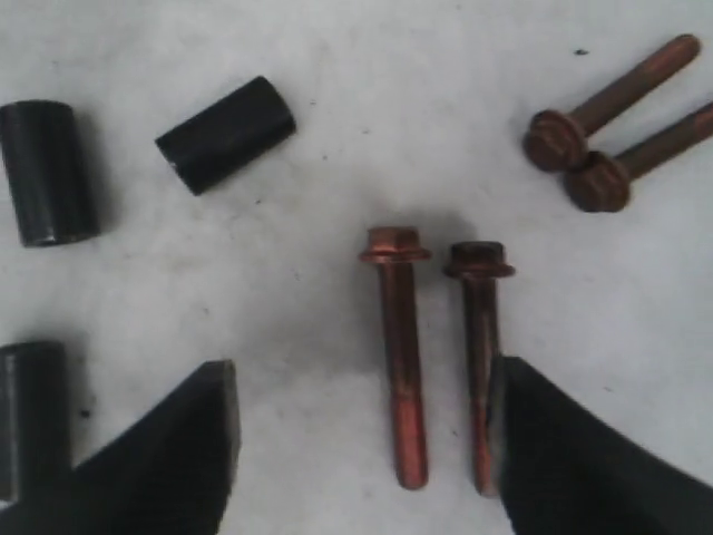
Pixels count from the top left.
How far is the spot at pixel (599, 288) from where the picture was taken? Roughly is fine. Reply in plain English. I'd say 18 cm.
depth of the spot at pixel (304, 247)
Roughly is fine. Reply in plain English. Approximately 16 cm.
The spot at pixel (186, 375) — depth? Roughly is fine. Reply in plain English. It's about 15 cm away.
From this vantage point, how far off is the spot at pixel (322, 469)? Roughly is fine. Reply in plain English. I'd estimate 16 cm.
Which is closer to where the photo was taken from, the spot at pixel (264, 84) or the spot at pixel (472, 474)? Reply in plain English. Closer: the spot at pixel (264, 84)
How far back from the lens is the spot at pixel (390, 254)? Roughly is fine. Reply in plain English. The spot at pixel (390, 254) sits about 15 cm away.
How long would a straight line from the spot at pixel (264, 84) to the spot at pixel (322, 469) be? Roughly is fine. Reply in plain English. Straight line: 11 cm.
